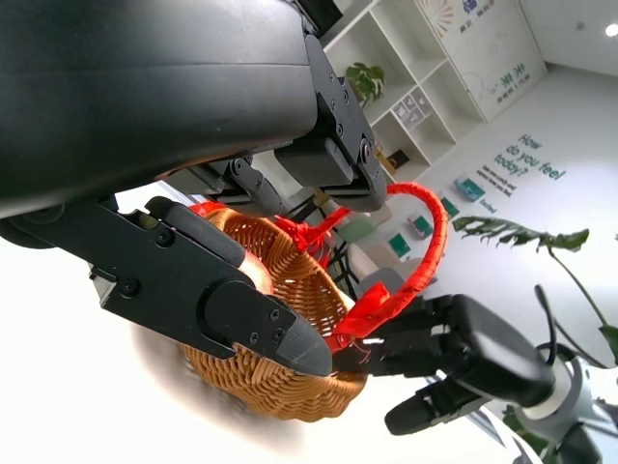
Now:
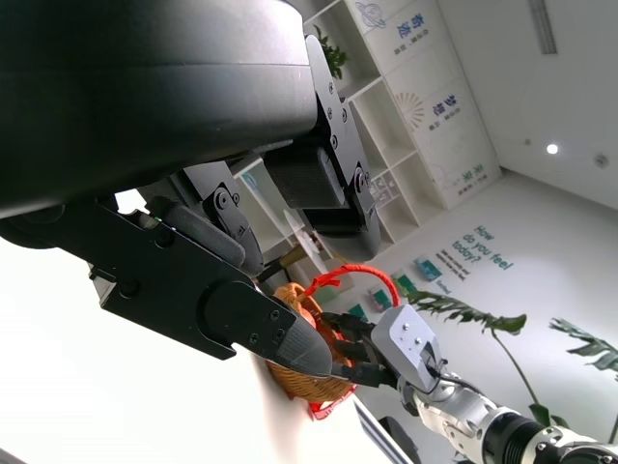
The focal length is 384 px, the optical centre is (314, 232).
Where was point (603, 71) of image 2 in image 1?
out of view
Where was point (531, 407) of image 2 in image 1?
[601, 329]
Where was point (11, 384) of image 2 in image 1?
out of view
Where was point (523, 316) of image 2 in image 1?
[586, 231]
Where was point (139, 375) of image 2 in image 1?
[155, 443]
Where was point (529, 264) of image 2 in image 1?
[584, 170]
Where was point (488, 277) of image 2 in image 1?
[537, 190]
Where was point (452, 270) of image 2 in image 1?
[496, 186]
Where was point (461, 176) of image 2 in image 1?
[499, 81]
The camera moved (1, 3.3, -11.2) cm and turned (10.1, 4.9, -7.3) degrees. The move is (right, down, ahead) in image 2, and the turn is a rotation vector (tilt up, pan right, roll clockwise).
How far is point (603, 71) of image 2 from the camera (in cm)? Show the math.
In image 1: out of view, so can't triangulate
Depth by eye: about 231.8 cm
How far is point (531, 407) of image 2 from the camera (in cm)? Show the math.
In image 1: (601, 329)
Lens distortion: small
Without the rotation = (601, 329) rotated by (-10.1, -4.9, 7.3) degrees = (552, 432)
Shift in y = 432 - 407 = 25 px
Pixels from centre = 432 - 232 = 200 px
Depth = (focal length * move down - pixels from centre * move ahead) / shift = (384 * 3.3 - 200 * (-11.2)) / 25 = (1267.2 - (-2240)) / 25 = 3507.2 / 25 = 140.3 cm
